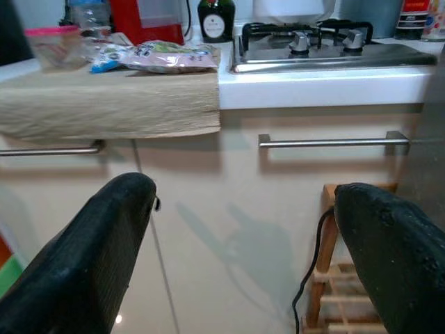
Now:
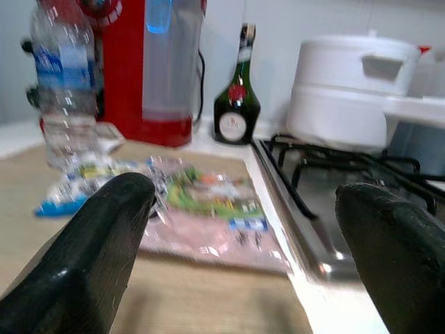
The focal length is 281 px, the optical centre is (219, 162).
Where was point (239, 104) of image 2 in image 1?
[216, 5]
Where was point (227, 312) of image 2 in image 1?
[182, 81]
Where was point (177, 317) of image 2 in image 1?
[160, 84]
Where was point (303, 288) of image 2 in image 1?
[224, 74]
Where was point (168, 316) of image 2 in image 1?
[156, 84]
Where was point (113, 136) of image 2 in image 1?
[125, 44]
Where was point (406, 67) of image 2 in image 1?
out of view
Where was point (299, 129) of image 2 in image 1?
[259, 15]
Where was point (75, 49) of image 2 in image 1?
out of view
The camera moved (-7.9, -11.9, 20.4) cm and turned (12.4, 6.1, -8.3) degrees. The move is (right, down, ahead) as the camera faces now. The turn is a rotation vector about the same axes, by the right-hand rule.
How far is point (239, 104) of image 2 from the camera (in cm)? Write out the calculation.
Match in image 1: (216, 5)
Lens distortion: small
Corrected for the turn = (216, 5) rotated by (-12.4, -6.1, 8.3) degrees = (204, 76)
Parallax in x = 204 - 239 = -35 px
Pixels from centre = 204 - 219 = -15 px
Depth = (focal length × move right - pixels from centre × move ahead) / parallax = (281 × (-7.9) - (-15) × 20.4) / (-35) = (-2219.9 - (-306)) / (-35) = -1913.9 / (-35) = 54.7 cm
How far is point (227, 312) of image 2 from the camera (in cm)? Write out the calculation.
Match in image 1: (182, 81)
Lens distortion: small
Corrected for the turn = (182, 81) rotated by (-12.4, -6.1, 8.3) degrees = (161, 136)
Parallax in y = 136 - 312 = -176 px
Pixels from centre = 136 - 162 = -26 px
Depth = (focal length × move down - pixels from centre × move ahead) / parallax = (281 × (-11.9) - (-26) × 20.4) / (-176) = (-3343.9 - (-530.4)) / (-176) = -2813.5 / (-176) = 16.0 cm
